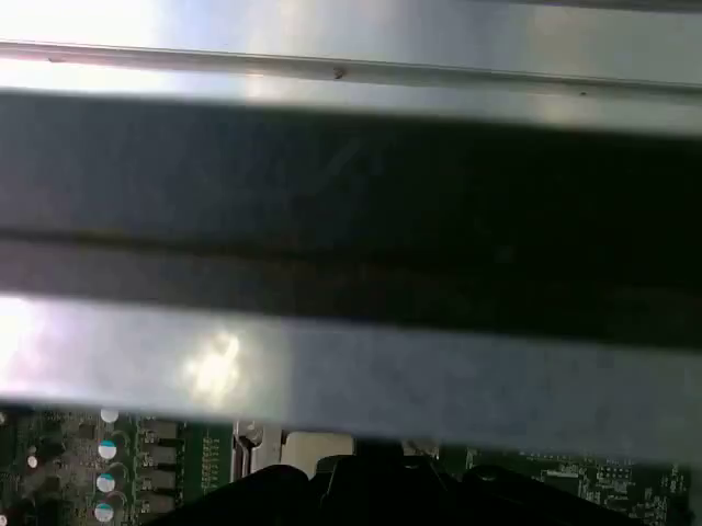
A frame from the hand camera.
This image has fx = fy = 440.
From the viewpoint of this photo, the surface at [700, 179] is 0.186 m away.
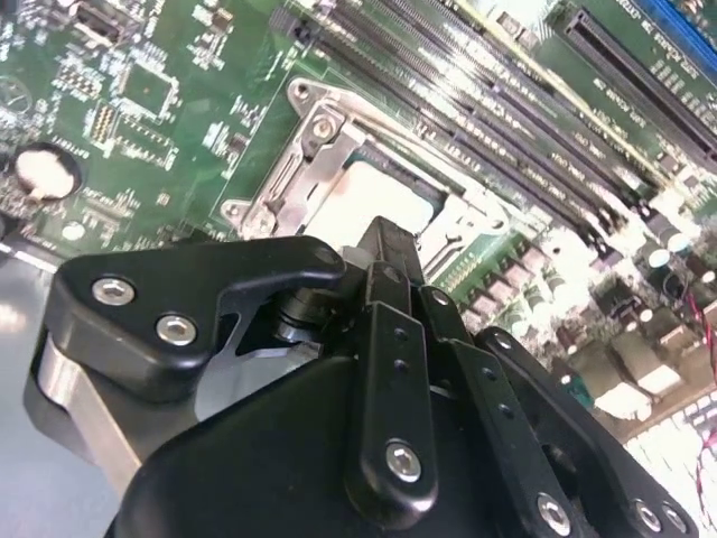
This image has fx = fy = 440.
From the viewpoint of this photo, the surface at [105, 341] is 0.065 m away.
